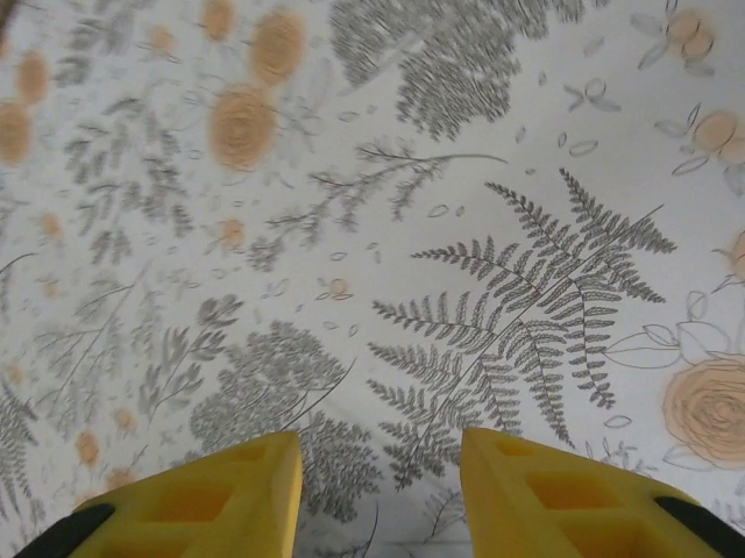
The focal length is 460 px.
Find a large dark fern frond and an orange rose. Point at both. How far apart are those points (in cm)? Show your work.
Large dark fern frond: pixel (523, 326), depth ≈ 18.6 cm
Orange rose: pixel (707, 409), depth ≈ 16.5 cm
Gap across the image ≈ 6.8 cm
Depth gap = 18.6 - 16.5 = 2.1 cm
Distance = √(gap across the image² + depth gap²) = √(6.8² + 2.1²) = 7.1 cm
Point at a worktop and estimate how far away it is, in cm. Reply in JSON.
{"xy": [384, 140], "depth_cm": 19.8}
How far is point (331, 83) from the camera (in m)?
0.205
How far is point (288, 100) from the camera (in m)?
0.213
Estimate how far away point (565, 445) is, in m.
0.185
